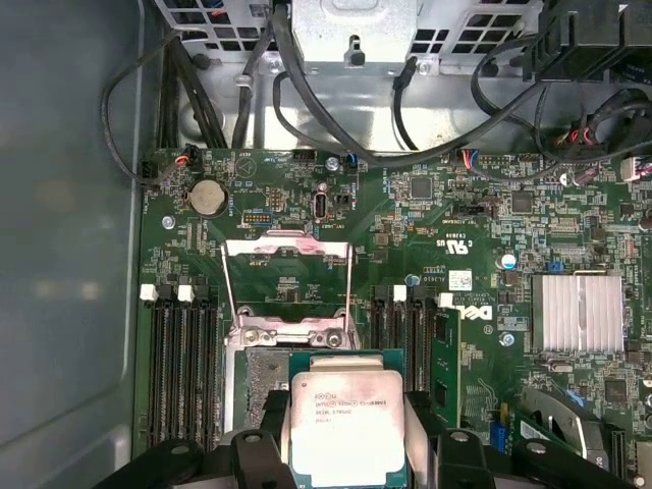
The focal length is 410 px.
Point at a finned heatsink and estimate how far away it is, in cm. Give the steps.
Position in the image: (578, 311)
Opposite edges: (533, 313), (622, 313)
Apparent size = 622 - 533 = 89 px
Actual size ≈ 4.7 cm
Distance = focal length * actual size / apparent size = 410 * 4.7 / 89 = 21.7 cm
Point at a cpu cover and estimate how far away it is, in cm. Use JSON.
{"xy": [267, 247], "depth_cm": 23.1}
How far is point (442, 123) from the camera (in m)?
0.25
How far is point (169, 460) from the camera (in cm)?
10.0
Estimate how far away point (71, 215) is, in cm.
17.5
